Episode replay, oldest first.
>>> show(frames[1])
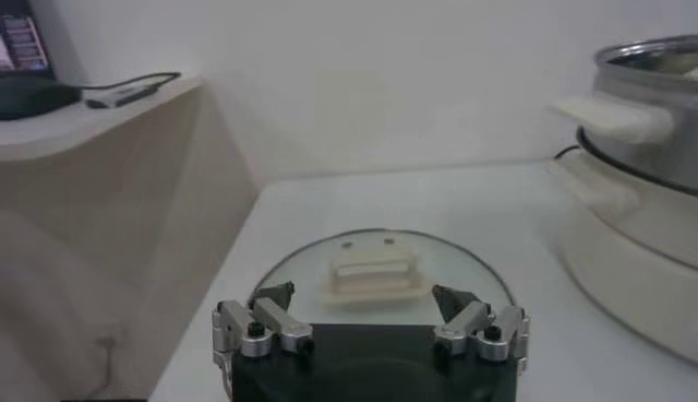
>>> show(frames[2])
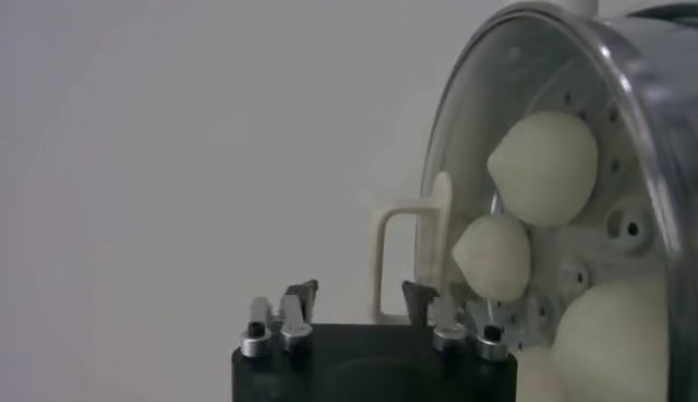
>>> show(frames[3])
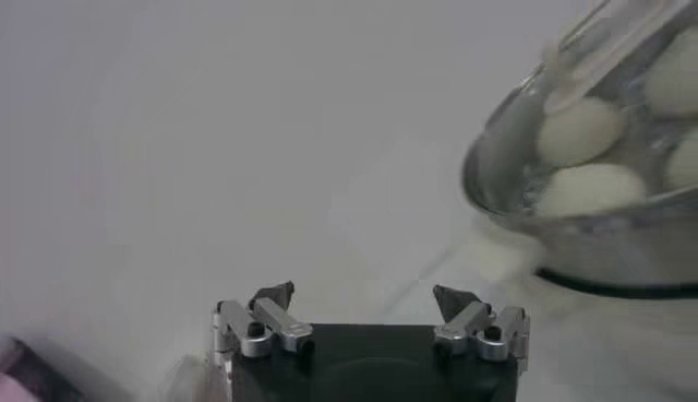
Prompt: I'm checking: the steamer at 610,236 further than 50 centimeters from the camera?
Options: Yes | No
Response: No

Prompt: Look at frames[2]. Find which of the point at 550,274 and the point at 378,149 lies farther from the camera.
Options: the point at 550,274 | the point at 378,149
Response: the point at 378,149

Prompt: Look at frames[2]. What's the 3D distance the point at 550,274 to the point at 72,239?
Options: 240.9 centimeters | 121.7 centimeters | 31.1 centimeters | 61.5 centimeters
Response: 61.5 centimeters

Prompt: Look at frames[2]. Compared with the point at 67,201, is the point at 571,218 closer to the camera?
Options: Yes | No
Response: Yes

